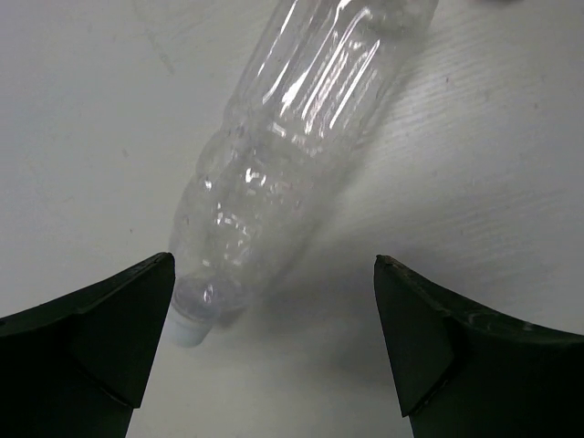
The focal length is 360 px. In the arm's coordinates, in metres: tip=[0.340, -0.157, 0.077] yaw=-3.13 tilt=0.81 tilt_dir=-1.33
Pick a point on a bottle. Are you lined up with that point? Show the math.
Bottle: at (327, 58)
Going straight down, the gripper lands at: (303, 239)
Error right in the picture ≈ 0.014 m
Error up in the picture ≈ 0.100 m
Picture right, in the arm's axes = (cos(yaw), sin(yaw)) = (cos(-3.13), sin(-3.13)) = (-1.000, -0.012)
Picture up, in the arm's axes = (-sin(yaw), cos(yaw)) = (0.012, -1.000)
Move = error right × picture right + error up × picture up = 0.014 × (-1.000, -0.012) + 0.100 × (0.012, -1.000) = (-0.013, -0.100) m
New position = tip + move = (0.340, -0.157) + (-0.013, -0.100) = (0.327, -0.257) m
Distance to move = √((-0.013)² + (-0.100)²) = 0.101 m
Lined up (within 0.02 m)? 0.101 ≥ 0.02, so no
